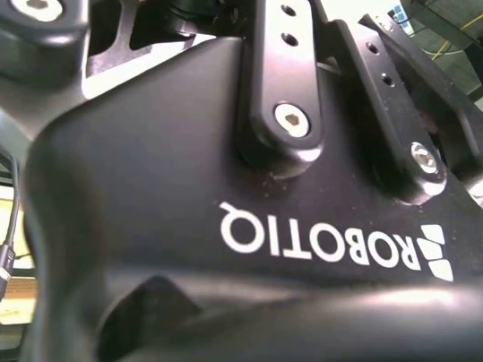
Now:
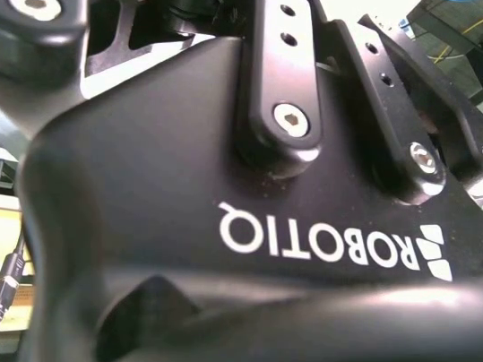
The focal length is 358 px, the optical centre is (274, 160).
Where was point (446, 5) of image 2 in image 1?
[445, 1]
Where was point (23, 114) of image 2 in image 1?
moved
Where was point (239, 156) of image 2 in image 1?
moved
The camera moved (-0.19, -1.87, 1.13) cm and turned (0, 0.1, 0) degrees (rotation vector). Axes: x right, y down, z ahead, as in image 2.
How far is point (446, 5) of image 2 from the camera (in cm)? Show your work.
In image 1: (445, 1)
Lens distortion: small
Without the rotation = (445, 1) rotated by (0, -0.1, 0) degrees = (444, 1)
Disparity in y = 1 - 5 = -4 px, too small to triangulate
Depth ≈ 110.0 cm
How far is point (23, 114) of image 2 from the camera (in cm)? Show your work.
In image 1: it moved, so can't triangulate
Depth ≈ 7.4 cm
